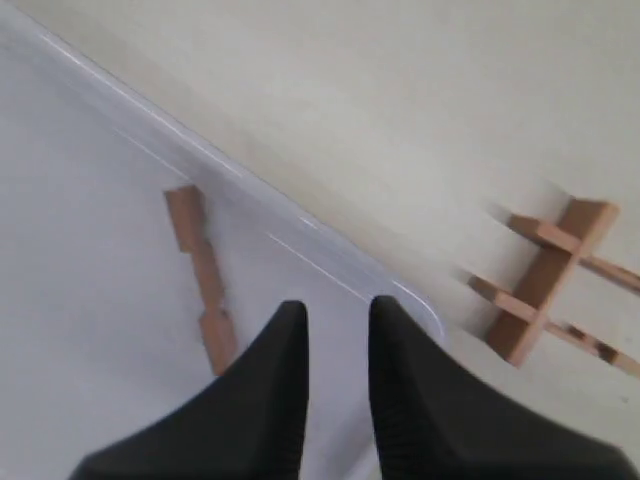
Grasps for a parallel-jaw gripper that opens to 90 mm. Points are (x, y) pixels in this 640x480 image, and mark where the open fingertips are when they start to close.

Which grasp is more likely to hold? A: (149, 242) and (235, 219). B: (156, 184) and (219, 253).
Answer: A

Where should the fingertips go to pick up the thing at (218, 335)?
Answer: [[129, 250], [256, 252]]

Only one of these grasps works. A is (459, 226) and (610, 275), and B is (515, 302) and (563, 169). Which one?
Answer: A

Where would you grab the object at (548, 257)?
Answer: [[484, 363], [585, 182]]

